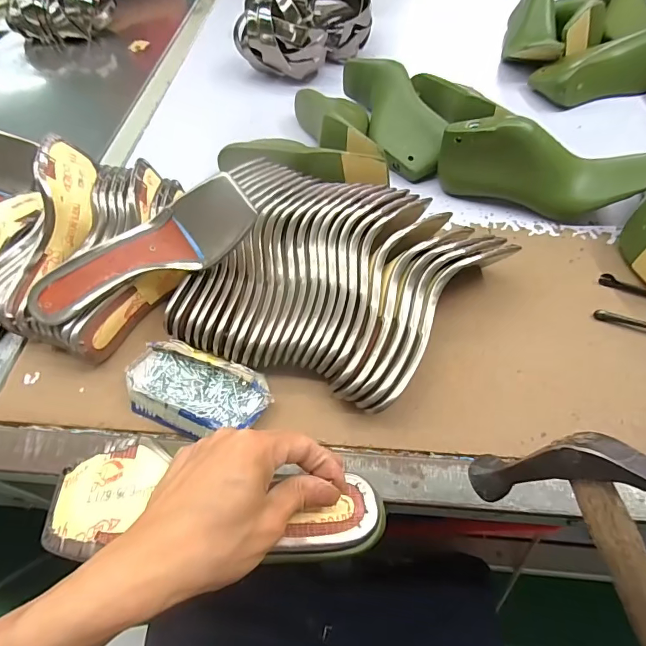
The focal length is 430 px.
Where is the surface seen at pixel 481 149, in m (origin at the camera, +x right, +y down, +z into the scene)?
(0.185, -0.203, 0.500)

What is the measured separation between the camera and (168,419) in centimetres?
38.9

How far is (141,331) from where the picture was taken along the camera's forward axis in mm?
462

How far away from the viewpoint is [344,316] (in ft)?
1.325

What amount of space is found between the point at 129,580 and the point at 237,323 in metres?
0.243

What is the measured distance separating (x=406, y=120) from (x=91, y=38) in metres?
0.733

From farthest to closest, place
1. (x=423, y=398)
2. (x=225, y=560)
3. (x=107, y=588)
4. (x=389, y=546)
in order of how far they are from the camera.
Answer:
(x=389, y=546) → (x=423, y=398) → (x=225, y=560) → (x=107, y=588)

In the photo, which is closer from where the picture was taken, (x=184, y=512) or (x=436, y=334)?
(x=184, y=512)

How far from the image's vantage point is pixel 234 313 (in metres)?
0.414

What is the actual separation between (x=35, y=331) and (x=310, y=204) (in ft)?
0.992

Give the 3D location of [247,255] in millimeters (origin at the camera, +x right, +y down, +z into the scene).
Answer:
(-79, -71, 449)

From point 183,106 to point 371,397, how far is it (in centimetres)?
61.2

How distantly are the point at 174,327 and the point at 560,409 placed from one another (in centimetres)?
36.7

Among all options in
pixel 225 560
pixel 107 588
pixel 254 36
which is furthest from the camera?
pixel 254 36

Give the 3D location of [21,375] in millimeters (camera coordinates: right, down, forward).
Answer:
(-308, 54, 438)

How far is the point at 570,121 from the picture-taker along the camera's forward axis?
0.648 metres

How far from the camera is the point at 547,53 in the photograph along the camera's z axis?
66.4cm

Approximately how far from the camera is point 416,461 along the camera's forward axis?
0.364m

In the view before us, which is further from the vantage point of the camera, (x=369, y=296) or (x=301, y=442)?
(x=369, y=296)

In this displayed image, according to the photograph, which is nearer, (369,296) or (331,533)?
(331,533)

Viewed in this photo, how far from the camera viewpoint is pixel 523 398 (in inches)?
15.43

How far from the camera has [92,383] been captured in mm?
431

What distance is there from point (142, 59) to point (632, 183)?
1006 mm
